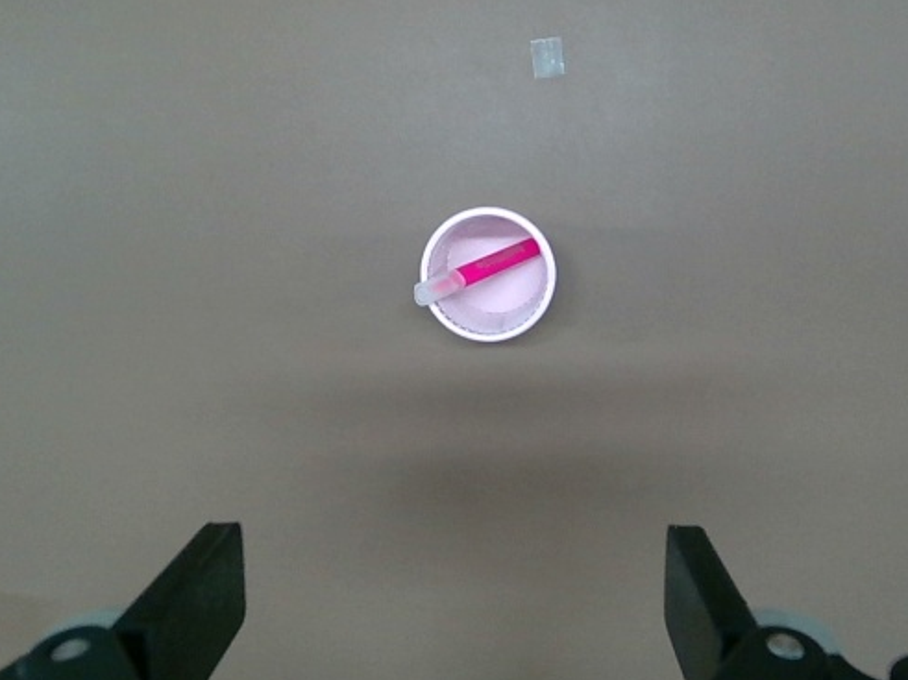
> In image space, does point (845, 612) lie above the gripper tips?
No.
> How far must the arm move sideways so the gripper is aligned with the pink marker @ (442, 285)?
Left 3.2 centimeters.
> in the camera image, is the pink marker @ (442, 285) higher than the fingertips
Yes.
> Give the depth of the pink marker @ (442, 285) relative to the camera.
49.2 centimeters.
